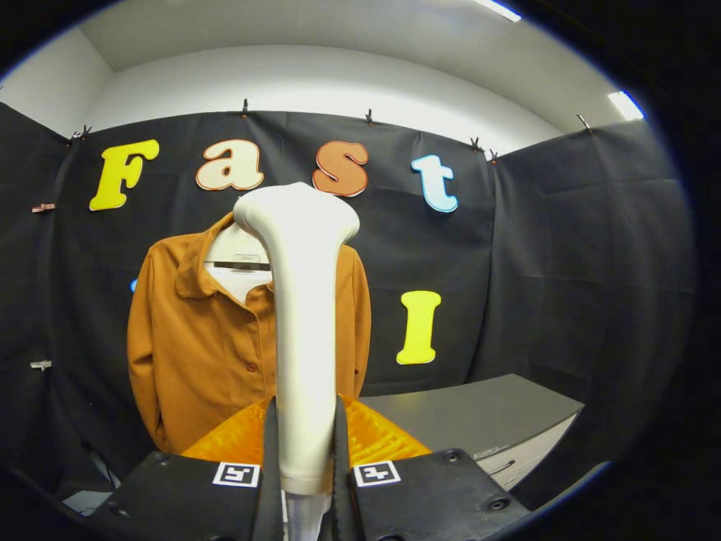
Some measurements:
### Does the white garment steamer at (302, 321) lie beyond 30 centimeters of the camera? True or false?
false

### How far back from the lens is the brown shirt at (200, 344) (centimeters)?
I'd say 37 centimeters.

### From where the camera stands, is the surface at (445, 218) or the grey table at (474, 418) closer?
Closer: the grey table at (474, 418)

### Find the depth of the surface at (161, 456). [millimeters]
Approximately 47 millimeters.

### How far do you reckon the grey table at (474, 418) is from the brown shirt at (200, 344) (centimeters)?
I'd say 57 centimeters.

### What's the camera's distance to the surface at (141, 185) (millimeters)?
About 679 millimeters.

